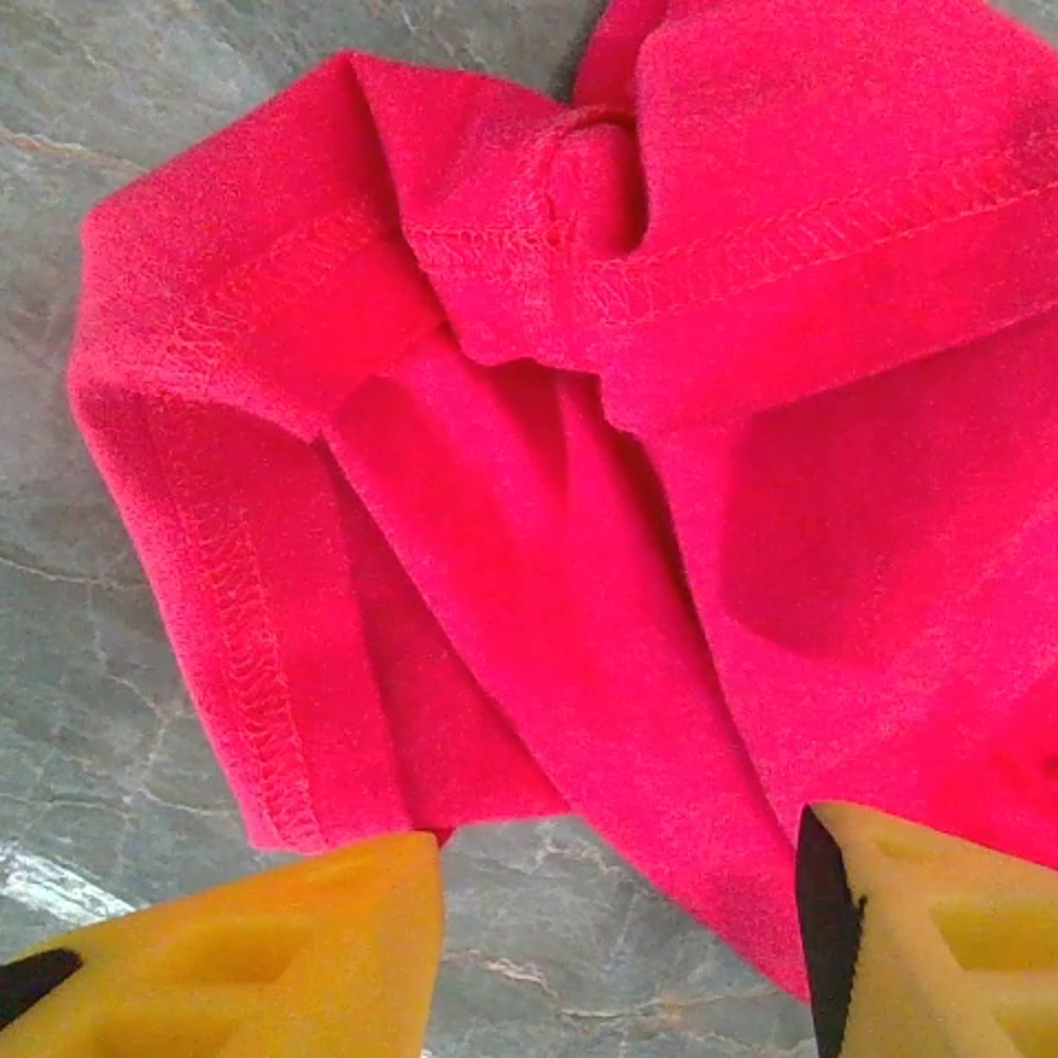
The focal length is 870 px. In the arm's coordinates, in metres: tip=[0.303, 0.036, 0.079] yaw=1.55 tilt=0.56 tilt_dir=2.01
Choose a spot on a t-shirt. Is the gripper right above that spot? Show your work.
T-shirt: pixel (796, 397)
Going straight down, the gripper lands at: (443, 673)
Offset right in the picture ≈ 0.029 m
Offset up in the picture ≈ 0.047 m
Picture right, in the arm's axes = (cos(yaw), sin(yaw)) = (cos(1.55), sin(1.55)) = (0.021, 1.000)
Picture up, in the arm's axes = (-sin(yaw), cos(yaw)) = (-1.000, 0.021)
Move = offset right * picture right + offset up * picture up = 0.029 * (0.021, 1.000) + 0.047 * (-1.000, 0.021) = (-0.046, 0.030) m
New position = tip + move = (0.303, 0.036) + (-0.046, 0.030) = (0.257, 0.066) m
Length of the move = sqrt((-0.046)^2 + 0.030^2) = 0.055 m
Lined up (within 0.02 m)? 0.055 >= 0.02, so no
